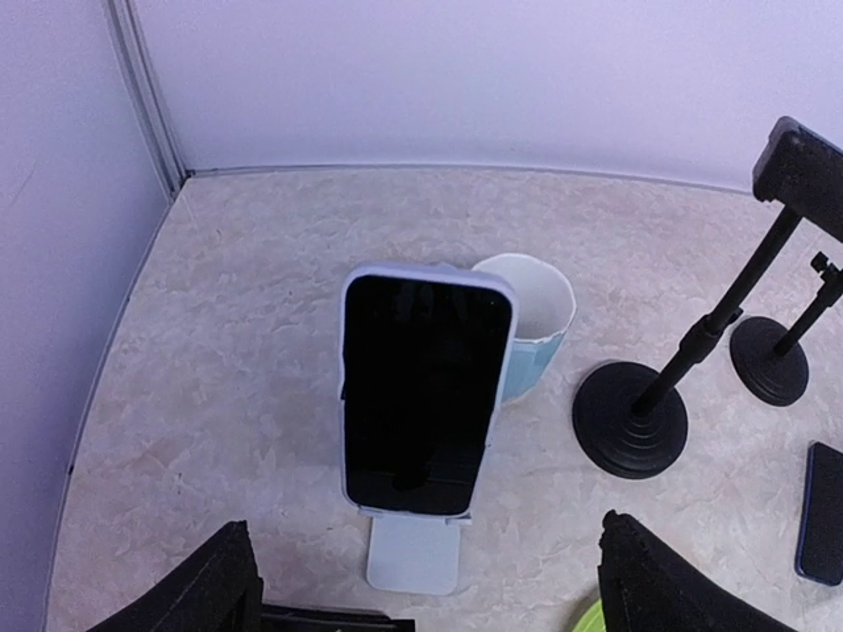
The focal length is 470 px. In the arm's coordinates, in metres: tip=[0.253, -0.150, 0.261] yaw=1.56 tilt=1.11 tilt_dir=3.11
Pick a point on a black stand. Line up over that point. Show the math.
Black stand: at (630, 418)
Where the gripper would land: (411, 599)
Error right in the picture ≈ 0.188 m
Error up in the picture ≈ 0.135 m
Picture right, in the arm's axes = (cos(yaw), sin(yaw)) = (cos(1.56), sin(1.56)) = (0.011, 1.000)
Picture up, in the arm's axes = (-sin(yaw), cos(yaw)) = (-1.000, 0.011)
Move = error right × picture right + error up × picture up = 0.188 × (0.011, 1.000) + 0.135 × (-1.000, 0.011) = (-0.133, 0.189) m
New position = tip + move = (0.253, -0.150) + (-0.133, 0.189) = (0.120, 0.039) m
Length of the move = √((-0.133)² + 0.189²) = 0.231 m
Lined up to begin with (within 0.02 m)? 0.231 ≥ 0.02, so no
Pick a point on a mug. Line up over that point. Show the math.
Mug: at (543, 289)
Where the gripper would land: (411, 599)
Error right in the picture ≈ 0.102 m
Error up in the picture ≈ 0.216 m
Picture right, in the arm's axes = (cos(yaw), sin(yaw)) = (cos(1.56), sin(1.56)) = (0.011, 1.000)
Picture up, in the arm's axes = (-sin(yaw), cos(yaw)) = (-1.000, 0.011)
Move = error right × picture right + error up × picture up = 0.102 × (0.011, 1.000) + 0.216 × (-1.000, 0.011) = (-0.215, 0.104) m
New position = tip + move = (0.253, -0.150) + (-0.215, 0.104) = (0.038, -0.046) m
Length of the move = √((-0.215)² + 0.104²) = 0.239 m
Lined up to begin with (within 0.02 m)? 0.239 ≥ 0.02, so no
